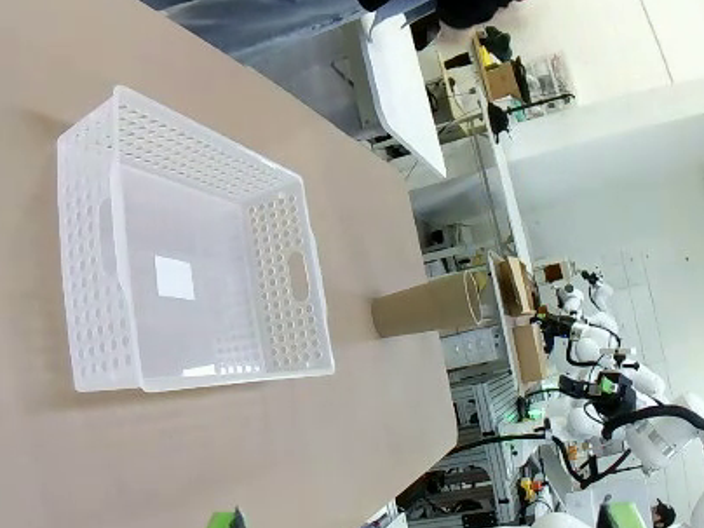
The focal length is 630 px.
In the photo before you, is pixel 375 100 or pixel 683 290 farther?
pixel 683 290

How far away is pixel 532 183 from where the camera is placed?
468.5cm

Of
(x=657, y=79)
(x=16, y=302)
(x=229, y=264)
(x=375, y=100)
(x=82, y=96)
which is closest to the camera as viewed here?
(x=16, y=302)

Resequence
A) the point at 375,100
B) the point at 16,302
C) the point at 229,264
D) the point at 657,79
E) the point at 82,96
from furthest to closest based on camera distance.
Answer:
1. the point at 657,79
2. the point at 375,100
3. the point at 229,264
4. the point at 82,96
5. the point at 16,302

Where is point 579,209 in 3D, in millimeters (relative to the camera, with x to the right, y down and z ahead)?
(1755, -443, 4690)

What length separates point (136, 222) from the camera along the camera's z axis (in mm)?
512

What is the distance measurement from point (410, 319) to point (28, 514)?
2.318 feet

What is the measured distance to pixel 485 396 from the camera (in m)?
2.513

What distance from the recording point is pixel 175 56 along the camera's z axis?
2.026 ft

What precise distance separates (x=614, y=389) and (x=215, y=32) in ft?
3.484

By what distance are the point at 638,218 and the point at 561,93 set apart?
3.728 feet

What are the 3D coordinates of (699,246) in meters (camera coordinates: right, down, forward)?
(2.636, -0.180, 4.320)

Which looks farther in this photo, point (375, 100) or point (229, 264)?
point (375, 100)

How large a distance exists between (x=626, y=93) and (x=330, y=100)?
243.6 cm

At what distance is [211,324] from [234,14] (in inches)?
32.36

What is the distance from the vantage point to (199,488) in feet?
1.625

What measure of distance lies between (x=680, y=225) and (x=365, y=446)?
439.7 centimetres

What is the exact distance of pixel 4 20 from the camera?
0.406 meters

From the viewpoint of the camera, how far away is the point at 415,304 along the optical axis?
3.187 feet

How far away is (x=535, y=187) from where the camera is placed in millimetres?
4710

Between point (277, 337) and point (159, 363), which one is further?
point (277, 337)

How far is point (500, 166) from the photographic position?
4450 millimetres

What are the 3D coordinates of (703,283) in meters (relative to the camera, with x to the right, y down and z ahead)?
(2.644, 0.100, 4.271)
